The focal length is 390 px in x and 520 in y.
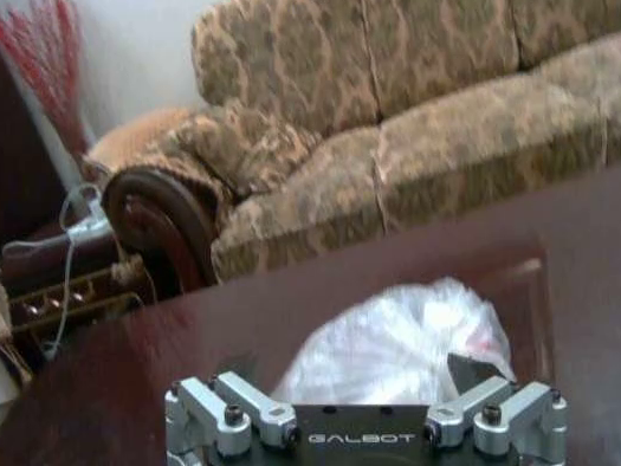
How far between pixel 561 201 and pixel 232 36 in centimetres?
141.4

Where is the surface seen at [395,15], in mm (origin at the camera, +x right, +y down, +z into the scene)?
(331, -632, 1479)

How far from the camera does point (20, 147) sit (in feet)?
7.153

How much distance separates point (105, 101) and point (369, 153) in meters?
1.665

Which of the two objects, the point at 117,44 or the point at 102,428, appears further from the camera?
the point at 117,44

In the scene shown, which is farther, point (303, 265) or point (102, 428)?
point (303, 265)

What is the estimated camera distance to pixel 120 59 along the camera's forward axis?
2098mm

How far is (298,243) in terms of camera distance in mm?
1118

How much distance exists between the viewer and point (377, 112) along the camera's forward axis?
154.3cm

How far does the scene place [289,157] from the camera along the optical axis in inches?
53.55

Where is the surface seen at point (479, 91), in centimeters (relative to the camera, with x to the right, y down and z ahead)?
(59.2, -37.1, 131.9)

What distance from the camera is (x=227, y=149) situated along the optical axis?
4.344 ft

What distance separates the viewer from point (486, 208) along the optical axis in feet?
1.991

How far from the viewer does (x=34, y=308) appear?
1.593 meters

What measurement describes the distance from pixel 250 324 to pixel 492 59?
1.263 metres

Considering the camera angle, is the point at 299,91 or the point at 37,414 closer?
the point at 37,414

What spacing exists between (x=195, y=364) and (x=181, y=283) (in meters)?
0.761
